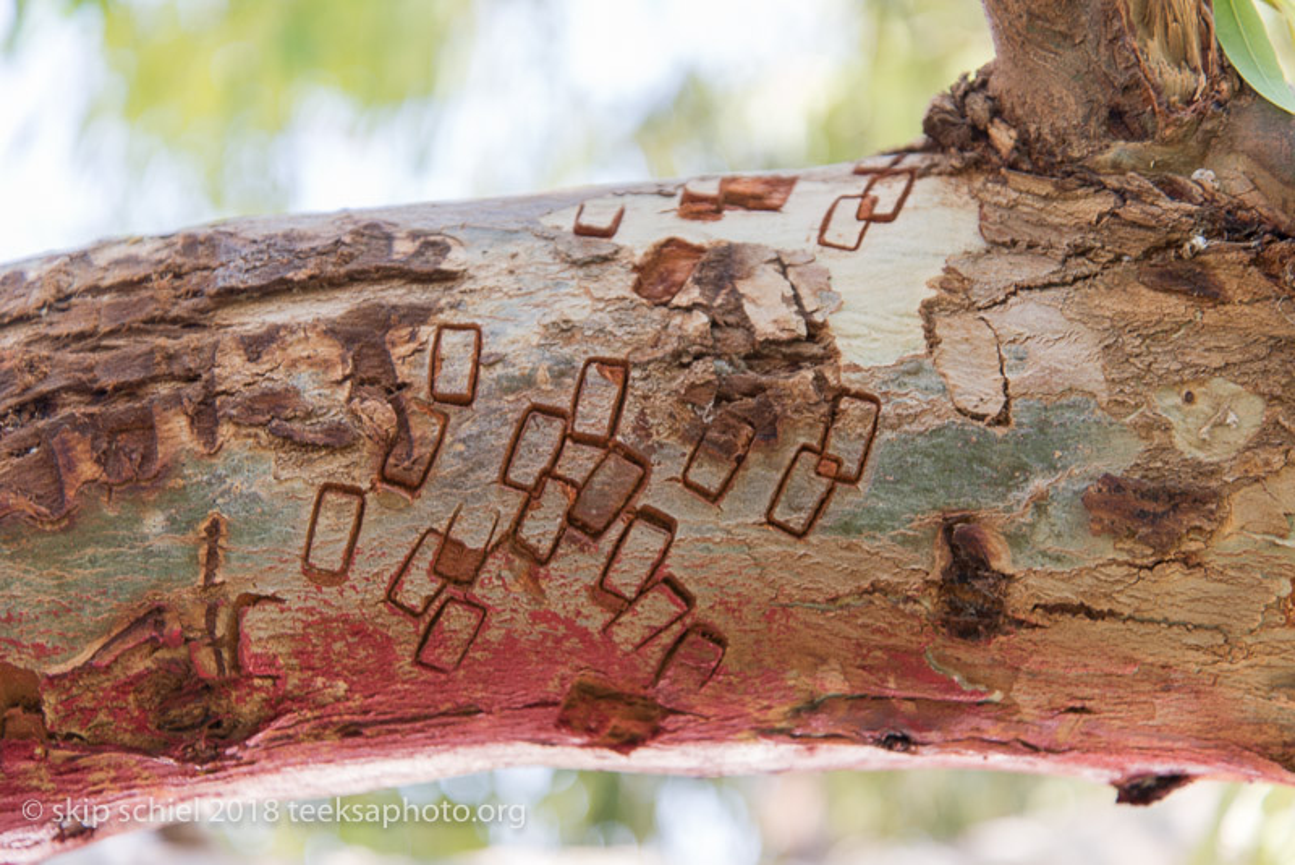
Query: The carved rectangle at [332, 533] is how far from pixel [368, 632]?
Result: about 3.6cm
Query: What's the z-distance of the carved rectangle at [332, 533] from the camera?
Result: about 52.5cm
Query: Pixel [368, 632] is how far from the camera?
Result: about 53.0cm
